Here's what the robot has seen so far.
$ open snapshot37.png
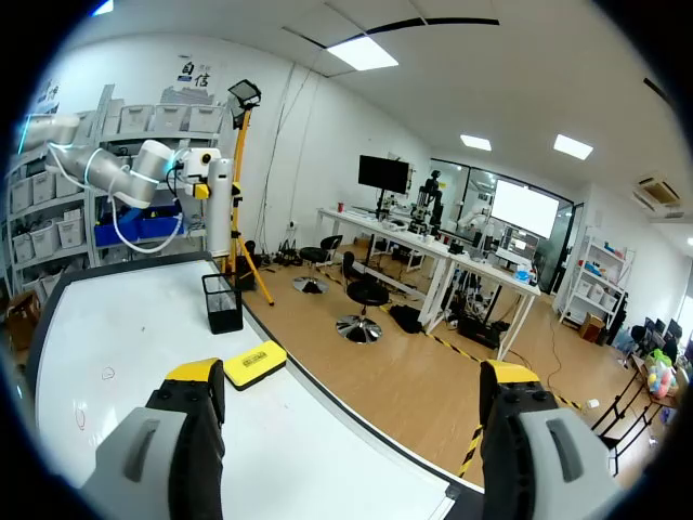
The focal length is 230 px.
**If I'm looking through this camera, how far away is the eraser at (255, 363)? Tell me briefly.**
Its depth is about 0.32 meters.

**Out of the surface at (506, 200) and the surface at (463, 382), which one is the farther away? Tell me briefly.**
My answer is the surface at (506, 200).

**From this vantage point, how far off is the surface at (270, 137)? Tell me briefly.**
2.26 meters or so.

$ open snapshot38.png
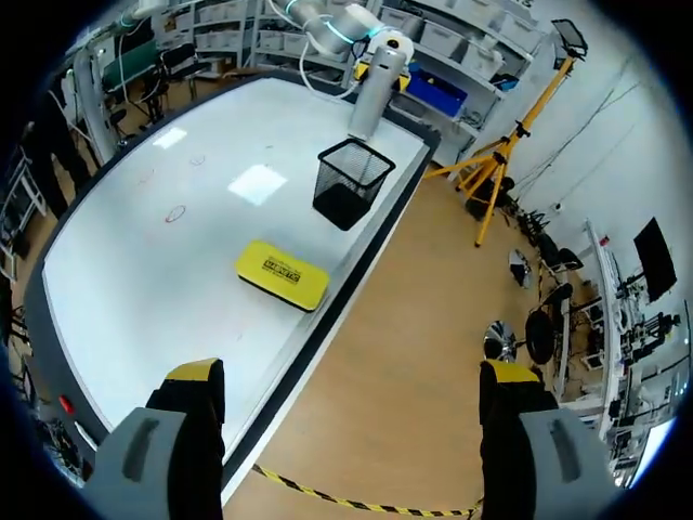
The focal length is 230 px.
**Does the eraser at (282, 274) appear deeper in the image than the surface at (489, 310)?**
nope

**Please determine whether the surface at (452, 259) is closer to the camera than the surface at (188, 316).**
nope

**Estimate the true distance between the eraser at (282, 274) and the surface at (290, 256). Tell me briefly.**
Close to 0.03 meters.

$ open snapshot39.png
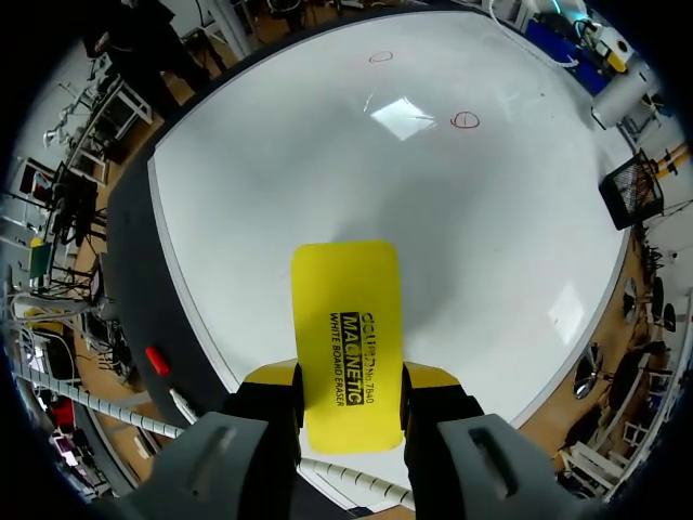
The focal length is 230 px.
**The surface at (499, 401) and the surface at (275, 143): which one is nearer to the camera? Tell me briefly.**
the surface at (499, 401)

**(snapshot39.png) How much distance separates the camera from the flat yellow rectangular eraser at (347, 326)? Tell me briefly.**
Close to 0.09 meters.

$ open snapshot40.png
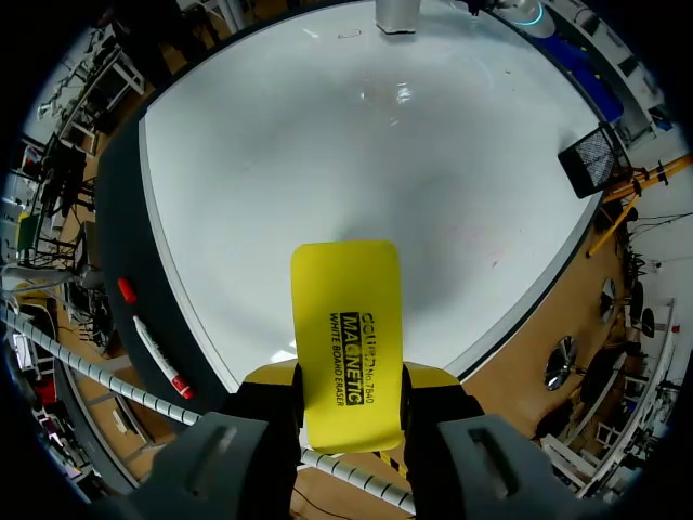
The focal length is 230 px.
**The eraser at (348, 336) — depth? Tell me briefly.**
Depth: 0.09 meters.

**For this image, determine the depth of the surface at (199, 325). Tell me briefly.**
Estimated at 0.18 meters.

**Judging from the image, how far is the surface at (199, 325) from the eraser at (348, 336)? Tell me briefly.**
The distance is about 0.18 meters.

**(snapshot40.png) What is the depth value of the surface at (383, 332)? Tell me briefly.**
Somewhere near 0.09 meters.

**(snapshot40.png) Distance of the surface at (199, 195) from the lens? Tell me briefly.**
About 0.19 meters from the camera.

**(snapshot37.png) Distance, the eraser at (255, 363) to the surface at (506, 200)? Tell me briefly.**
I get 2.12 meters.

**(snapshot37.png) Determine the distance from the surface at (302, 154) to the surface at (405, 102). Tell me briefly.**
Best guess: 1.92 meters.

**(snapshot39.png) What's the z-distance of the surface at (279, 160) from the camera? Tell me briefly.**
The depth is 0.20 meters.

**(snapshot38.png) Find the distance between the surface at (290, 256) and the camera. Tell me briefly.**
Close to 0.27 meters.

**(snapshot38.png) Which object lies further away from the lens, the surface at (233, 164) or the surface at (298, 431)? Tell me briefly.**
the surface at (298, 431)

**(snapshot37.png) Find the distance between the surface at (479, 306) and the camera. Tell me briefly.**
It's about 2.46 meters away.

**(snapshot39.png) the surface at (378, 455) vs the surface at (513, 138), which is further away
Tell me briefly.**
The surface at (513, 138) is deeper.

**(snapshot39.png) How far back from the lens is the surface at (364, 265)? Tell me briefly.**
Roughly 0.10 meters.

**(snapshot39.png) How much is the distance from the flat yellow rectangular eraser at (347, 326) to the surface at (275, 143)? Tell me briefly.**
I'd say 0.20 meters.

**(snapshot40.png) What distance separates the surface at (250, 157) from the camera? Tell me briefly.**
About 0.19 meters.

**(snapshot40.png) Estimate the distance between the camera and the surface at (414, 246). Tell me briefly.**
Roughly 0.19 meters from the viewpoint.

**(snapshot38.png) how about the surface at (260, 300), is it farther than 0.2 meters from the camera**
yep

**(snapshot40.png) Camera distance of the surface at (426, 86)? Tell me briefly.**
It's 0.20 meters away.

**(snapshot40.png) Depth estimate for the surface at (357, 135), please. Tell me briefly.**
Around 0.19 meters.

